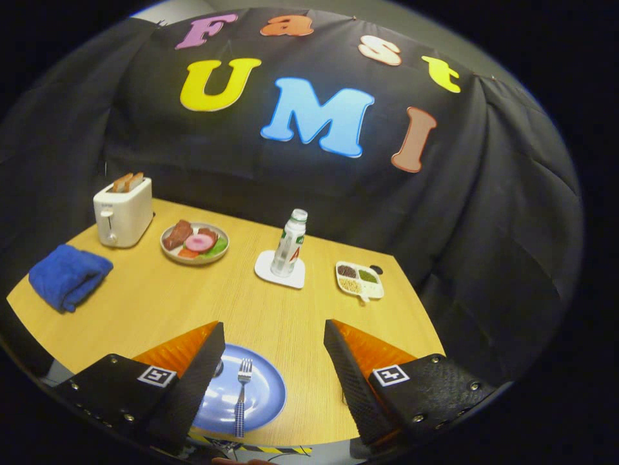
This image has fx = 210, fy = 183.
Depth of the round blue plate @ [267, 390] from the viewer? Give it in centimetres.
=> Roughly 22.3 centimetres.
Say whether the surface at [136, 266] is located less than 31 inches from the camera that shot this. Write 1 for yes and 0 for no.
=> 1
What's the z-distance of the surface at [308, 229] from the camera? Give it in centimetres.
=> The surface at [308, 229] sits about 76.9 centimetres away.
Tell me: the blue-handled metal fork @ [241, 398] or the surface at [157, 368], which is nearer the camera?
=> It looks like the surface at [157, 368] is nearer.
